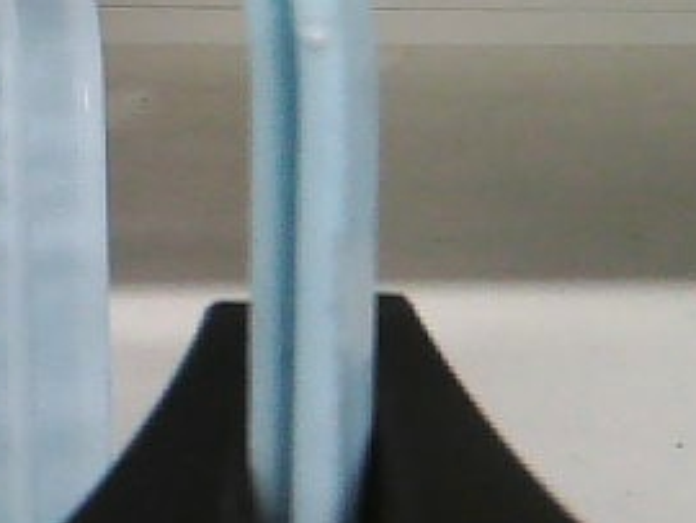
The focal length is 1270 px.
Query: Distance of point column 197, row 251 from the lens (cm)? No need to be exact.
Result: 50 cm.
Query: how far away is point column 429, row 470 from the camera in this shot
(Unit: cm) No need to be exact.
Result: 9 cm.
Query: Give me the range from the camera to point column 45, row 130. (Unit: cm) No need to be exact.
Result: 21 cm.
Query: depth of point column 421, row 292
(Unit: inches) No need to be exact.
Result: 19 in.
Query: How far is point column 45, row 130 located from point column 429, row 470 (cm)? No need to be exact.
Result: 14 cm.
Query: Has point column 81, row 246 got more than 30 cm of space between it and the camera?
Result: No.
